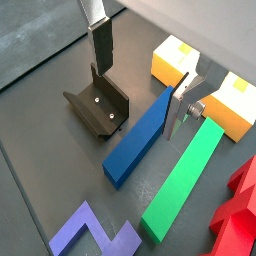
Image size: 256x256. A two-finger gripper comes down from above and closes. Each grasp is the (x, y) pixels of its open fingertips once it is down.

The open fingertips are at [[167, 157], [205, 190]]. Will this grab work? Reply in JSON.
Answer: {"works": true}

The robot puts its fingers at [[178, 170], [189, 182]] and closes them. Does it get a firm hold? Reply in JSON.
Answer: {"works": false, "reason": "too_narrow"}

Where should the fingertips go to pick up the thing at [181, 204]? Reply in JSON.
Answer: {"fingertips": [[170, 162], [197, 191]]}

